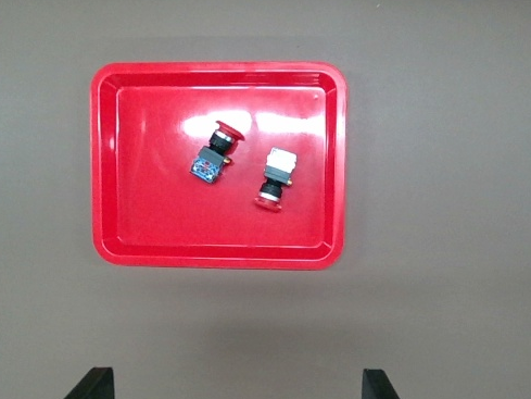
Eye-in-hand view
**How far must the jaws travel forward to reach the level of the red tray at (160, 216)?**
0.420 meters

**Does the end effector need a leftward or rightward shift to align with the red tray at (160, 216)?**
left

